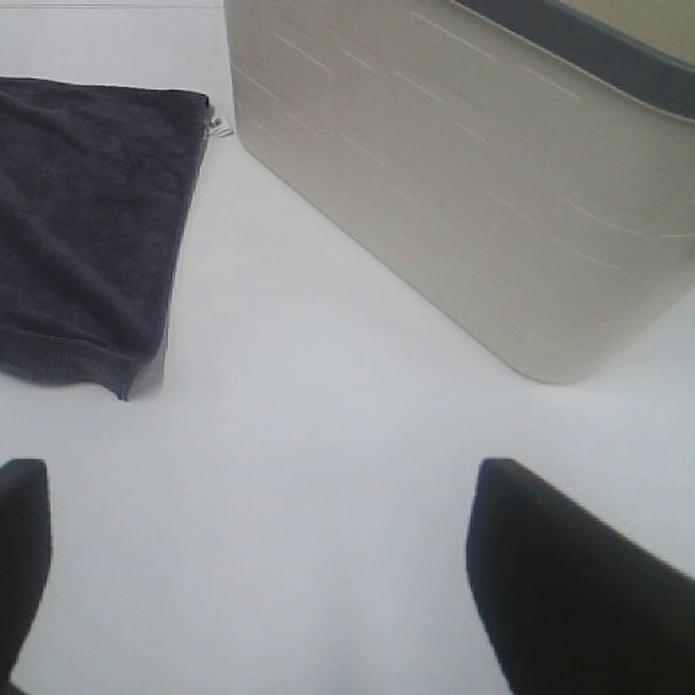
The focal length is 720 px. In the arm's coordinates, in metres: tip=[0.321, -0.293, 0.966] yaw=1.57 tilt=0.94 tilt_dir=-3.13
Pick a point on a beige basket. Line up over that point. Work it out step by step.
Beige basket: pixel (477, 203)
Spot straight below the gripper: (260, 691)
Gap right in the image ≈ 0.112 m
Gap up in the image ≈ 0.210 m
Image right, in the arm's axes = (cos(yaw), sin(yaw)) = (cos(1.57), sin(1.57)) = (0.001, 1.000)
Image up, in the arm's axes = (-sin(yaw), cos(yaw)) = (-1.000, 0.001)
Move = gap right × image right + gap up × image up = 0.112 × (0.001, 1.000) + 0.210 × (-1.000, 0.001) = (-0.210, 0.112) m
Goal = tip + move = (0.321, -0.293) + (-0.210, 0.112) = (0.111, -0.181) m
Distance to move = √((-0.210)² + 0.112²) = 0.238 m
Lined up already (within 0.02 m)? 0.238 ≥ 0.02, so no
